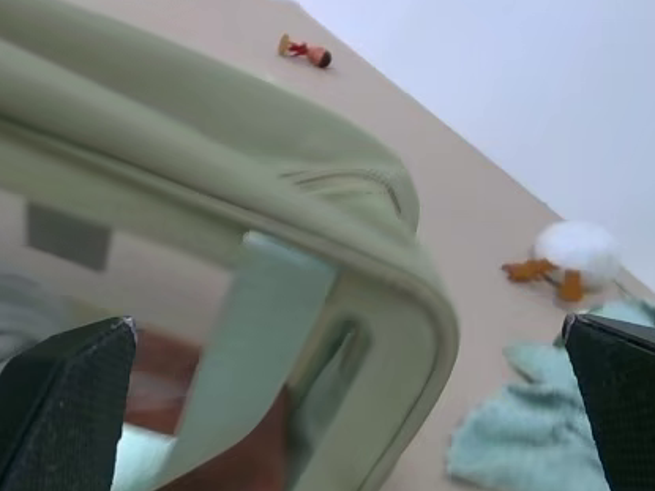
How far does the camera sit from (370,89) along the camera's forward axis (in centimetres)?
75.3

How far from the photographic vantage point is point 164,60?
0.189m

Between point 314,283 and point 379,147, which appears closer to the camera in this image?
point 314,283

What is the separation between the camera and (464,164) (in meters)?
0.680

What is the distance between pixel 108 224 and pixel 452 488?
0.244 m

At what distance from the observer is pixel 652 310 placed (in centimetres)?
52.8

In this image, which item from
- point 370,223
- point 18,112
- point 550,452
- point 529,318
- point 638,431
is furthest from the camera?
point 529,318

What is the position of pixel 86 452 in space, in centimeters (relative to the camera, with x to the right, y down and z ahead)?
(-3.1, 2.6, 7.6)

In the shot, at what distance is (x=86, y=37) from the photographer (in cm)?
18.1

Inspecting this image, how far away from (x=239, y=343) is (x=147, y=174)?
5.3cm

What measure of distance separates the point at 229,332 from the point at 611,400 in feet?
0.335

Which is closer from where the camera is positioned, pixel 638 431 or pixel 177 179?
pixel 638 431

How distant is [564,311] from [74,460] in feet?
1.585

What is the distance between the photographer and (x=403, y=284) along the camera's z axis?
166mm

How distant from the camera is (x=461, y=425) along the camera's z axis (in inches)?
13.65

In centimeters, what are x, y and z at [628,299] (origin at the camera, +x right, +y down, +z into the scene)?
(26.9, 4.9, 56.8)

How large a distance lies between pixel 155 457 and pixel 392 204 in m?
0.108

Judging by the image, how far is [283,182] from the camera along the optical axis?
158 millimetres

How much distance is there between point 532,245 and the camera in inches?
22.69

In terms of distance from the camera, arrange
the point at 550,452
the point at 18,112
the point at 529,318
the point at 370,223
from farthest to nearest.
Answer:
the point at 529,318 → the point at 550,452 → the point at 370,223 → the point at 18,112

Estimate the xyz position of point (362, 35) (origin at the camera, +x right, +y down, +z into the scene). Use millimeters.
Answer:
(44, -273, 822)

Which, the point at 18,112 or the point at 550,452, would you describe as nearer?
the point at 18,112

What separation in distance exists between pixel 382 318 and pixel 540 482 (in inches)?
8.75
